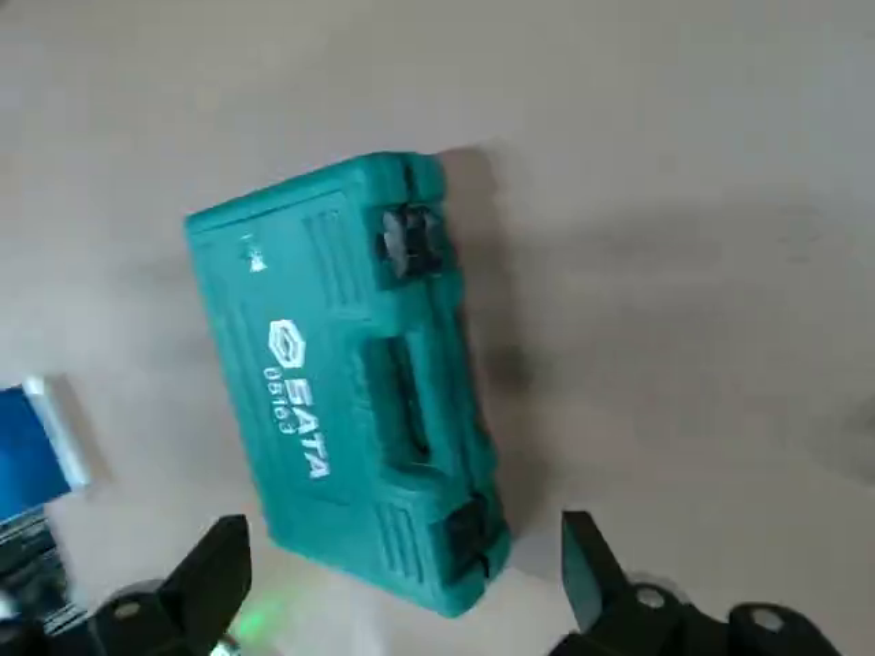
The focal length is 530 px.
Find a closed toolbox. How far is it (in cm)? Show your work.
Location: (315, 369)
Edge pixels: (306, 174), (424, 606)
Size in the image = sqrt((424 - 306)^2 + (606 - 174)^2) = 448 px
Real size: about 33.3 cm
Depth = focal length * real size / size in the image = 530 * 33.3 / 448 = 39.4 cm
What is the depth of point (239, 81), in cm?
49.3
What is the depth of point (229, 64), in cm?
49.5
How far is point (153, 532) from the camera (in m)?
0.92
